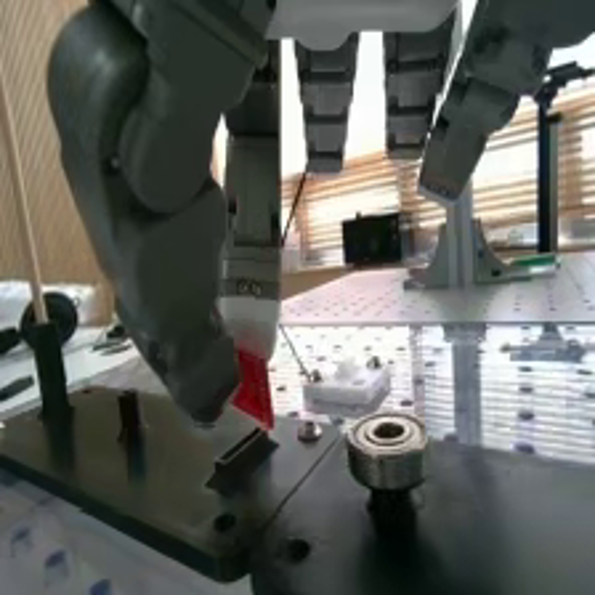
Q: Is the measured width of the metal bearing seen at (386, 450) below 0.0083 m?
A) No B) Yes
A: A
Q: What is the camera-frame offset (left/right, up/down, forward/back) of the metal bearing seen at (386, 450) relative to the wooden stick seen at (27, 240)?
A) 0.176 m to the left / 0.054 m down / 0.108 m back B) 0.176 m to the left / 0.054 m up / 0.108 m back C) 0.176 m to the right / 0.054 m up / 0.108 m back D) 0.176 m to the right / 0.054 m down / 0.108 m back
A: D
